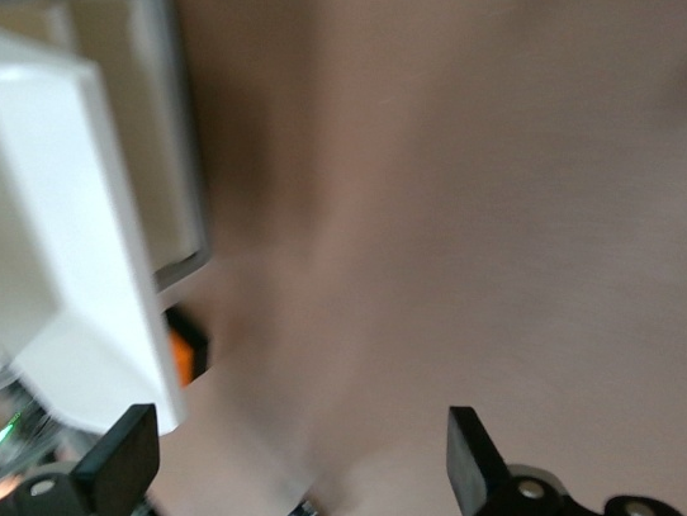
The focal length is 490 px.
### How far away from the viewer does the surface at (525, 197) sit? Answer in a sentence.
It's roughly 27.3cm from the lens.

### Quick check: how far is the surface at (416, 383) from the surface at (313, 176)? Tell me briefly.
Around 18.5cm.

### Compared with the surface at (213, 260), is the surface at (259, 415) farther from the camera? Write 1 for yes and 0 for no.
1

